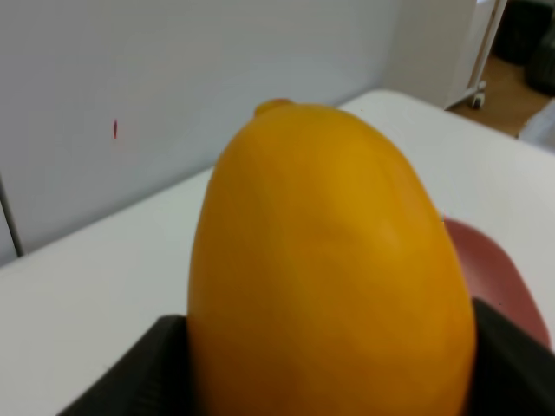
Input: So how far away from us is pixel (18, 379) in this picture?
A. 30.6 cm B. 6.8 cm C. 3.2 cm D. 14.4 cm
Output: A. 30.6 cm
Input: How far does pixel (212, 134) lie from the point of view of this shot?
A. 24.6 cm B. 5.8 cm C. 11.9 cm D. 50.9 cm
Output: D. 50.9 cm
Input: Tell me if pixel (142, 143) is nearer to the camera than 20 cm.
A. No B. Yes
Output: A. No
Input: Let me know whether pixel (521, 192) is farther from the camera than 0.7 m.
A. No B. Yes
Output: A. No
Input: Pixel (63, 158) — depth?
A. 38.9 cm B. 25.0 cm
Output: A. 38.9 cm
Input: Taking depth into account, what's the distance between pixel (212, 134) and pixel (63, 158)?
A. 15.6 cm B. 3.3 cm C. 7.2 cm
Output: A. 15.6 cm
